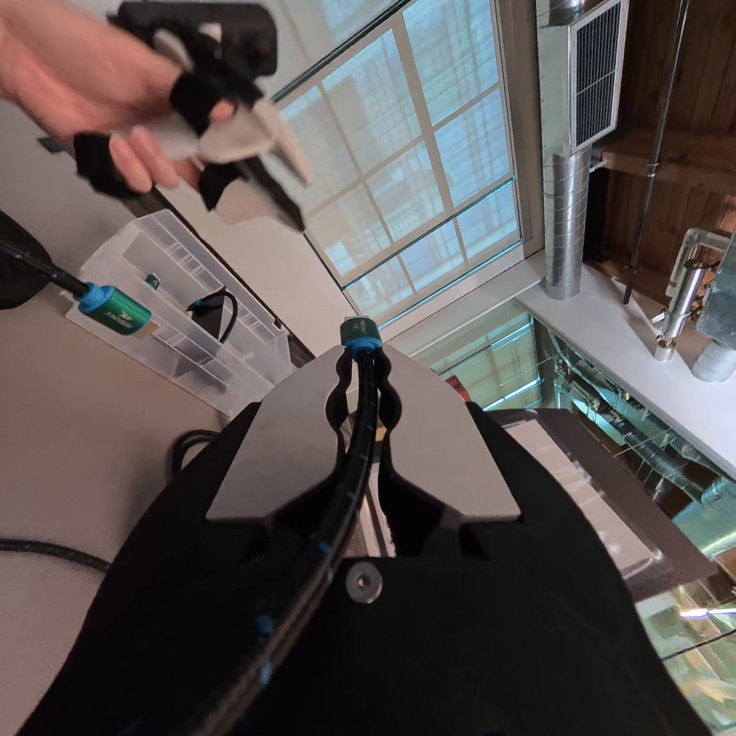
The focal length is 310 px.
Prompt: Nearer to camera: the spot at (709, 91), or the spot at (477, 276)?
Response: the spot at (709, 91)

Prompt: In this image, is the spot at (272, 454) over 0.05 metres away from the camera? (Y/N)
Response: Y

Prompt: Need the farther of the spot at (735, 735) and the spot at (664, 618) from the camera.
Response: the spot at (664, 618)

Prompt: Can you measure the spot at (558, 262) to the spot at (664, 618), in m?
Response: 4.94 metres

Prompt: Is the camera more than 2 metres away from the spot at (558, 262)? (Y/N)
Response: Y

